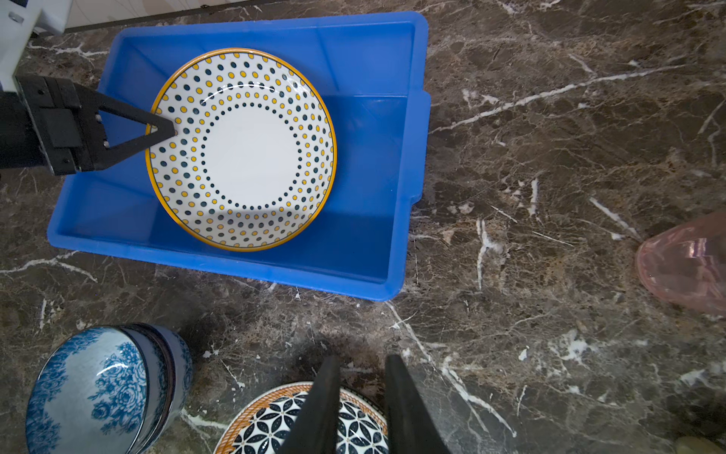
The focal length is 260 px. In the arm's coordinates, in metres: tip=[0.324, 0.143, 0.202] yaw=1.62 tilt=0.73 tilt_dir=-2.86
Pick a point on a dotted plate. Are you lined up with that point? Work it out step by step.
Dotted plate: at (243, 172)
Where the gripper would land if lowered straight down: (394, 317)
Gap right in the image ≈ -0.177 m
Gap up in the image ≈ 0.158 m
Image right, in the arm's axes = (cos(yaw), sin(yaw)) = (cos(1.62), sin(1.62)) = (-0.049, 0.999)
Image up, in the arm's axes = (-sin(yaw), cos(yaw)) = (-0.999, -0.049)
Move = gap right × image right + gap up × image up = -0.177 × (-0.049, 0.999) + 0.158 × (-0.999, -0.049) = (-0.149, -0.185) m
Goal = tip + move = (0.324, 0.143) + (-0.149, -0.185) = (0.175, -0.042) m
Distance to move = √((-0.149)² + (-0.185)²) = 0.238 m
Lined up (within 0.02 m)? 0.238 ≥ 0.02, so no
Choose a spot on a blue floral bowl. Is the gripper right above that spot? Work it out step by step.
Blue floral bowl: at (89, 398)
Where the gripper would land if lowered straight down: (394, 317)
Gap right in the image ≈ -0.306 m
Gap up in the image ≈ -0.072 m
Image right, in the arm's axes = (cos(yaw), sin(yaw)) = (cos(1.62), sin(1.62)) = (-0.049, 0.999)
Image up, in the arm's axes = (-sin(yaw), cos(yaw)) = (-0.999, -0.049)
Move = gap right × image right + gap up × image up = -0.306 × (-0.049, 0.999) + (-0.072) × (-0.999, -0.049) = (0.087, -0.302) m
Goal = tip + move = (0.324, 0.143) + (0.087, -0.302) = (0.411, -0.159) m
Distance to move = √(0.087² + (-0.302)²) = 0.314 m
Lined up (within 0.02 m)? 0.314 ≥ 0.02, so no
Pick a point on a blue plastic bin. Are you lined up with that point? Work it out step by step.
Blue plastic bin: at (359, 55)
Where the gripper would land if lowered straight down: (394, 317)
Gap right in the image ≈ -0.026 m
Gap up in the image ≈ 0.261 m
Image right, in the arm's axes = (cos(yaw), sin(yaw)) = (cos(1.62), sin(1.62)) = (-0.049, 0.999)
Image up, in the arm's axes = (-sin(yaw), cos(yaw)) = (-0.999, -0.049)
Move = gap right × image right + gap up × image up = -0.026 × (-0.049, 0.999) + 0.261 × (-0.999, -0.049) = (-0.259, -0.039) m
Goal = tip + move = (0.324, 0.143) + (-0.259, -0.039) = (0.065, 0.104) m
Distance to move = √((-0.259)² + (-0.039)²) = 0.262 m
Lined up (within 0.02 m)? 0.262 ≥ 0.02, so no
